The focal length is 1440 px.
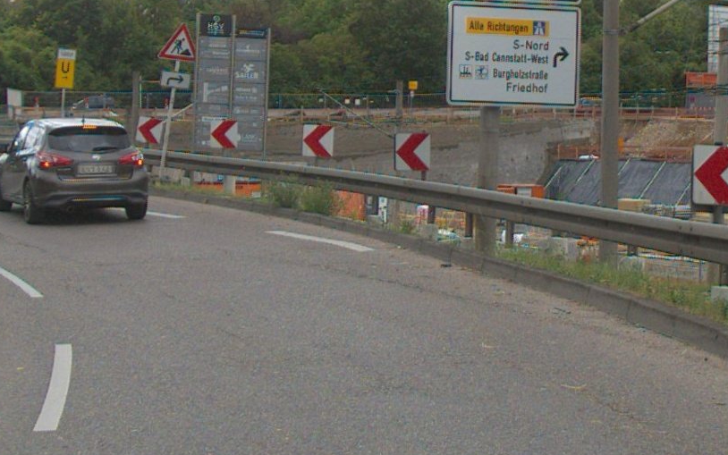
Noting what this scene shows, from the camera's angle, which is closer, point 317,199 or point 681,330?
point 681,330

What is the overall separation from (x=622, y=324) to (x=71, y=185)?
38.7ft

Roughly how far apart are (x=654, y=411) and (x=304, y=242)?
11.2m

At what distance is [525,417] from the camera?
7.70 m

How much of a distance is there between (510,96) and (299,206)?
226 inches

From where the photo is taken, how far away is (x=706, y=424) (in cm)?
749

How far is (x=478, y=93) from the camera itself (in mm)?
18372

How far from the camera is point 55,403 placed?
8.40 metres

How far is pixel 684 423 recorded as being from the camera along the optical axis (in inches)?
293

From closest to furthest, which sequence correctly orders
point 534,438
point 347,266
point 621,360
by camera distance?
1. point 534,438
2. point 621,360
3. point 347,266

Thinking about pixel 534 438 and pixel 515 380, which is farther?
pixel 515 380

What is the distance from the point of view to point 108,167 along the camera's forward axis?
21559 millimetres

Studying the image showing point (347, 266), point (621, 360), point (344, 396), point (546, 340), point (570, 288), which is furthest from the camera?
point (347, 266)

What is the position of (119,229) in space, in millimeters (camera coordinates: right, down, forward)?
(-3575, 12, 21638)

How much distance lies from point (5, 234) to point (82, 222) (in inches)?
70.1

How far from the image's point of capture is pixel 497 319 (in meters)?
11.6

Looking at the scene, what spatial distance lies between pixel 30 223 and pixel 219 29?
7281mm

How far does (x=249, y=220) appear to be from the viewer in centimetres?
2289

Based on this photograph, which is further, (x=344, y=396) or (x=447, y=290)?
(x=447, y=290)

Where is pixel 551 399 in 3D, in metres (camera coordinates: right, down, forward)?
(1.05, 0.92, 8.12)

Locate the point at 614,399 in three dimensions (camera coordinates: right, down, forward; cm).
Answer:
(141, 92, 812)

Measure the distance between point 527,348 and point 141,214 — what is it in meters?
13.4

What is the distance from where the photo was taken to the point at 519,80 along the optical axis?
726 inches
